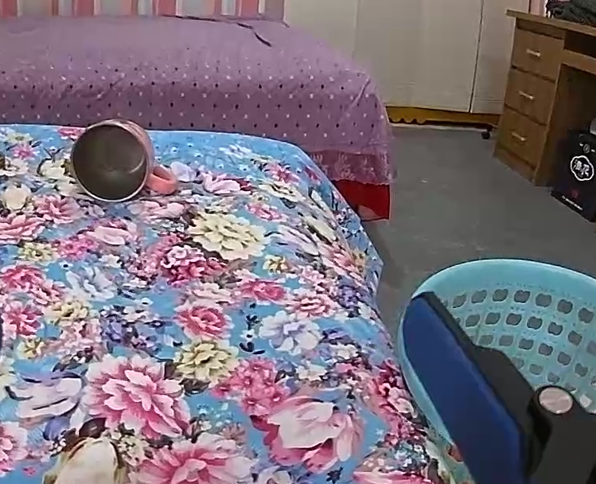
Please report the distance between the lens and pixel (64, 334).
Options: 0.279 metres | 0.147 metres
0.279 metres
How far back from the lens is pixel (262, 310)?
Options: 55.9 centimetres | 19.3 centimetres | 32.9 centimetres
32.9 centimetres
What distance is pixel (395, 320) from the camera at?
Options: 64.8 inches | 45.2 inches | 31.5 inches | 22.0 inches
45.2 inches
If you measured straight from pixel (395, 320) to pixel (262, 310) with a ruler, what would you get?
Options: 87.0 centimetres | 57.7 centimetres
87.0 centimetres
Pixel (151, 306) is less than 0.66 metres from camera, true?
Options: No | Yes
Yes
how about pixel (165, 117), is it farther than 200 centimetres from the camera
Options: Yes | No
No
